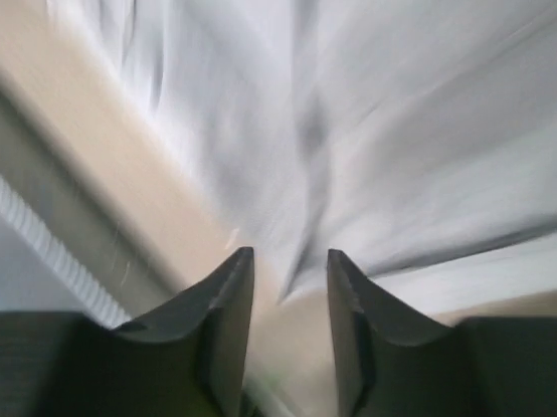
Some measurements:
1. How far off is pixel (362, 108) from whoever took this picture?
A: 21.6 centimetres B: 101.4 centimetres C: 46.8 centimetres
A
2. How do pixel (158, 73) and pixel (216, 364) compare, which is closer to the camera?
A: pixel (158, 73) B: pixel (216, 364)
B
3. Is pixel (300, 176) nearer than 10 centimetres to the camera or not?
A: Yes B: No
B
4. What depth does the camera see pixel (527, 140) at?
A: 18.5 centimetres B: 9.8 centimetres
A
